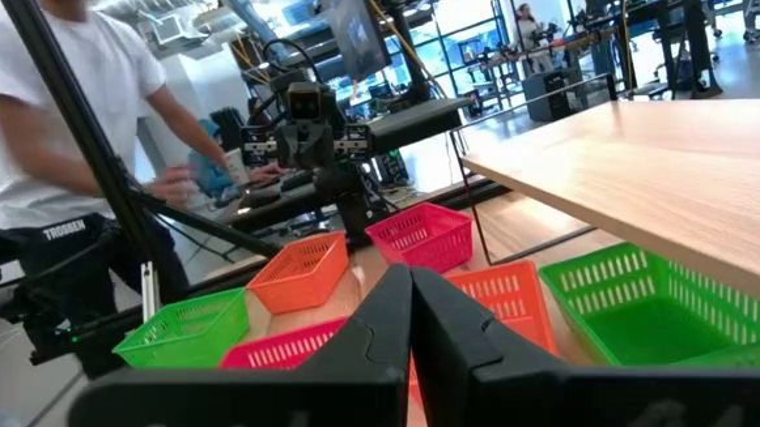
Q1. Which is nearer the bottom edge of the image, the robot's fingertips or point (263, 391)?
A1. Point (263, 391) is nearer the bottom of the image than the robot's fingertips.

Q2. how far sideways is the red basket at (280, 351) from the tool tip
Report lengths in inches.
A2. 4.1 inches left to line up with the red basket at (280, 351).

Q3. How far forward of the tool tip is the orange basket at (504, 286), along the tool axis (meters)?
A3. 0.240 meters in the pointing direction.

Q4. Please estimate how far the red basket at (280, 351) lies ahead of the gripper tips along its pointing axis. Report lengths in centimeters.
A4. I'd say 25.2 centimeters.

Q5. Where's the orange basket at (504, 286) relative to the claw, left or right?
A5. Going by the photo, right.

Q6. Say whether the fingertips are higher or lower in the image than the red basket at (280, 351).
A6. In the image, the fingertips appear higher than the red basket at (280, 351).

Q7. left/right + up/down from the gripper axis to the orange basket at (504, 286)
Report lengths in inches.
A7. In the end effector's frame, pointing the fingers straight at the orange basket at (504, 286) calls for a shift of 4.3 inches right and 5.9 inches down.

